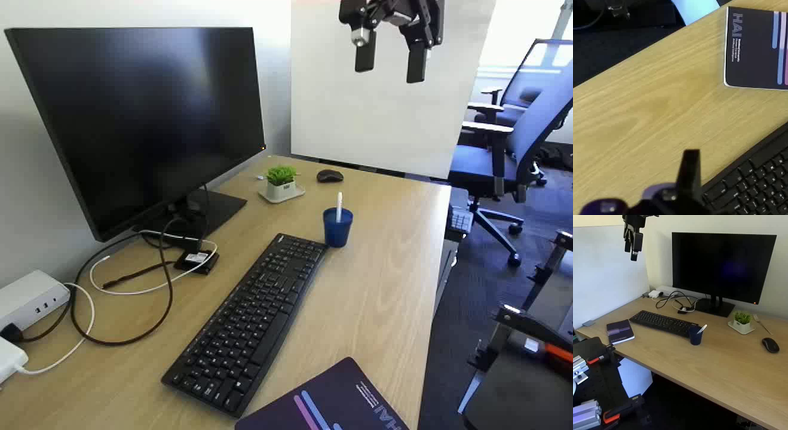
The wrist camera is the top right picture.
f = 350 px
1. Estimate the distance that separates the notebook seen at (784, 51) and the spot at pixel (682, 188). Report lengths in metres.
0.493
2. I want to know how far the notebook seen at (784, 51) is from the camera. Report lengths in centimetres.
56.8
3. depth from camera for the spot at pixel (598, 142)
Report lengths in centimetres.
57.0
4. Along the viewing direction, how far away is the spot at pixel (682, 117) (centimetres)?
57.8
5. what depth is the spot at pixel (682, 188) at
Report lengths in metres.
0.123
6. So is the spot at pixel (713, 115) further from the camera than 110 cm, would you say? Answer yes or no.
No.
